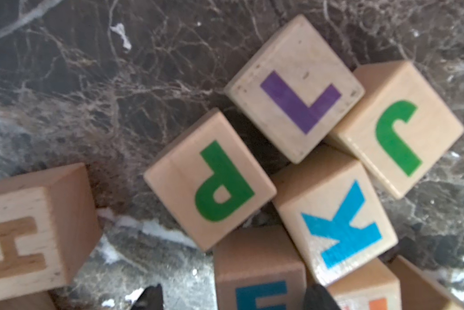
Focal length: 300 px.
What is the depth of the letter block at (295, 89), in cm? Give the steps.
Actual size ≈ 3.0 cm
Edges: (258, 127), (333, 51)
Size in pixels = √((333 - 258)² + (127 - 51)²) = 107 px
Depth = focal length · actual size / size in pixels = 300 · 3.0 / 107 = 8.4 cm
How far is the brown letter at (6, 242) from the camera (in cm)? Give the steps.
Actual size ≈ 1.5 cm
Edges: (2, 222), (14, 276)
Size in pixels = √((14 - 2)² + (276 - 222)²) = 55 px
Depth = focal length · actual size / size in pixels = 300 · 1.5 / 55 = 8.2 cm
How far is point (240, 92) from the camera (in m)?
0.087
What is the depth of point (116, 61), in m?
0.112
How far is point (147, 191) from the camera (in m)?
0.118
